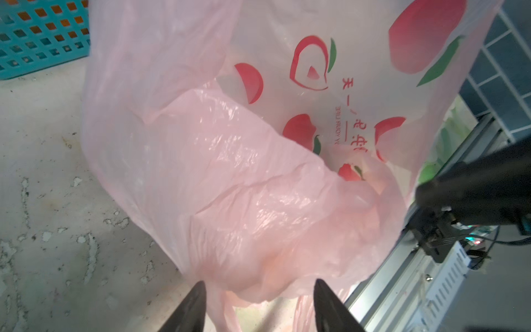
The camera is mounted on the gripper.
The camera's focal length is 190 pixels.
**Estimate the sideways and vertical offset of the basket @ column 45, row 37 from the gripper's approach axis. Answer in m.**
Left 0.183 m, up 0.120 m.

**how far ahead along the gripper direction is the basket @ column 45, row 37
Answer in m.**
0.140 m.

